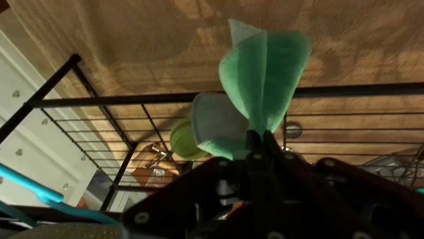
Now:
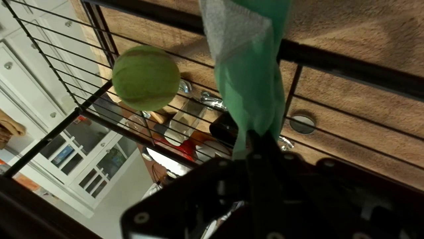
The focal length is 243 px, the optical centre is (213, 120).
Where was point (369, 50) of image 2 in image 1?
[315, 71]
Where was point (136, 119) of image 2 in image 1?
[155, 180]
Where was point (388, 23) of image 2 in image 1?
[319, 54]
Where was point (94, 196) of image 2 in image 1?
out of view
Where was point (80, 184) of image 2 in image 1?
out of view
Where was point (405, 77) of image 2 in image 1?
[340, 88]
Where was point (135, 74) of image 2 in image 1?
[189, 137]
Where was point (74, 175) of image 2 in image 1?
out of view
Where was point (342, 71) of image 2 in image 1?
[309, 95]
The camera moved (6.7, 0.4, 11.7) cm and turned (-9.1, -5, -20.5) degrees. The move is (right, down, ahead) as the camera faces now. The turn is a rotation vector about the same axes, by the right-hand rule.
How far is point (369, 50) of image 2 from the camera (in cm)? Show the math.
Match in image 1: (315, 71)
Lens distortion: small
Without the rotation = (315, 71) rotated by (9.1, 5, 20.5) degrees = (364, 74)
Disparity in y = 74 − 50 = 24 px
Pixels from centre = 74 − 120 = -46 px
Depth = (focal length × move down − pixels from centre × move ahead) / disparity = (243 × 0.4 − (-46) × 11.7) / 24 = (97.2 − (-538.2)) / 24 = 635.4 / 24 = 26.5 cm
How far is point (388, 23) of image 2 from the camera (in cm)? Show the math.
Match in image 1: (319, 54)
Lens distortion: small
Without the rotation = (319, 54) rotated by (9.1, 5, 20.5) degrees = (376, 57)
Disparity in y = 57 − 23 = 34 px
Pixels from centre = 57 − 120 = -63 px
Depth = (focal length × move down − pixels from centre × move ahead) / disparity = (243 × 0.4 − (-63) × 11.7) / 34 = (97.2 − (-737.1)) / 34 = 834.3 / 34 = 24.5 cm
